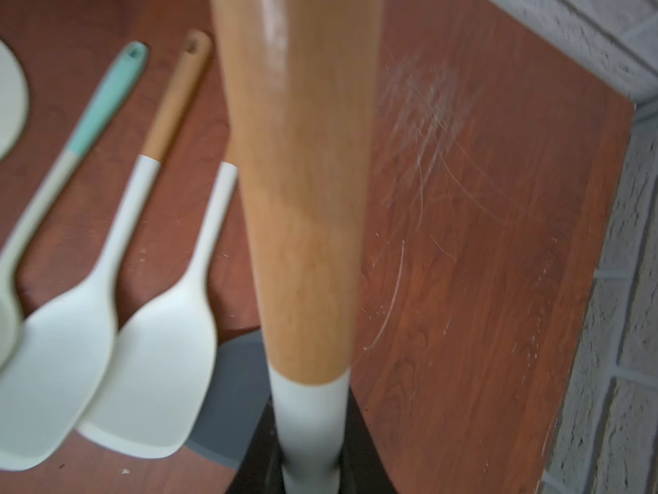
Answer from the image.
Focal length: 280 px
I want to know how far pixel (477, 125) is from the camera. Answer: roughly 34.6 cm
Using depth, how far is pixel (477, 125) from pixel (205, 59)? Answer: roughly 31.1 cm
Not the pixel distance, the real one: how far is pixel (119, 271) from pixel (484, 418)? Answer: roughly 40.7 cm
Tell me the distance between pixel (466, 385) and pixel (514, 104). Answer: roughly 32.7 cm
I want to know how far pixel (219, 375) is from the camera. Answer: roughly 24.5 cm
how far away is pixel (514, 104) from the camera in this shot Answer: roughly 36.4 cm
